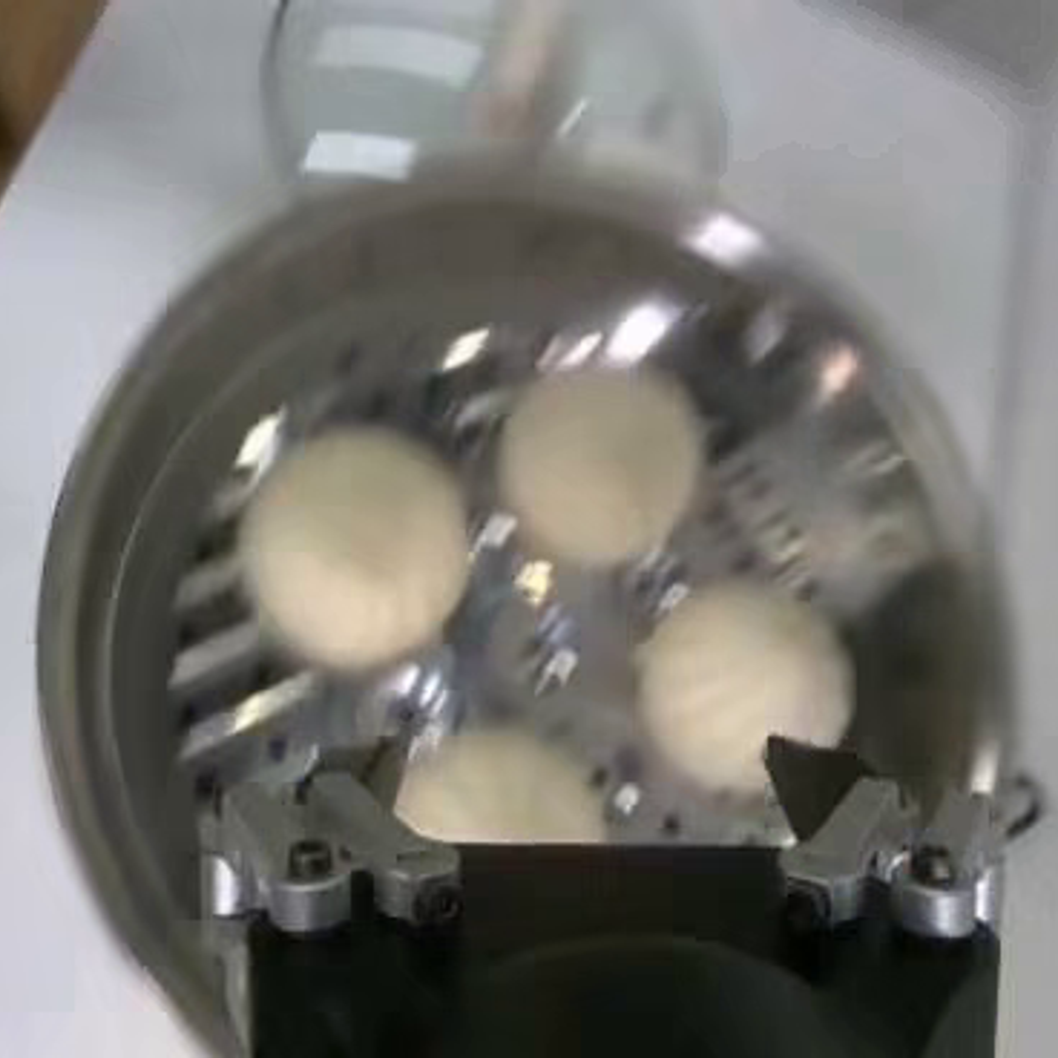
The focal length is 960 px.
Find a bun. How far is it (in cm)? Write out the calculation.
Position in the image: (593, 464)
Edges: (501, 467), (700, 467)
Size in pixels = 700 − 501 = 199 px
True size ≈ 7.1 cm
Depth = focal length × true size / size in pixels = 960 × 7.1 / 199 = 34.3 cm
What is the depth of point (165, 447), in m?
0.30
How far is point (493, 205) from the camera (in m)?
0.31
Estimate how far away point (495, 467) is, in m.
0.35
